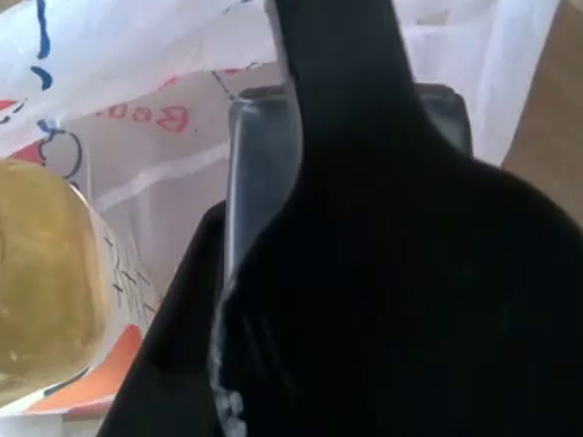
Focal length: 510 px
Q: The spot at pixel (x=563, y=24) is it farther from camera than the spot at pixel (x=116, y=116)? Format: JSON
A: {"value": true}
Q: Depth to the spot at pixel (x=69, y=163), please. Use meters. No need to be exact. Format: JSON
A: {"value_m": 0.25}
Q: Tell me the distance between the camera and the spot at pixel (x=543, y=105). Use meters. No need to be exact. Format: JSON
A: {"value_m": 0.31}
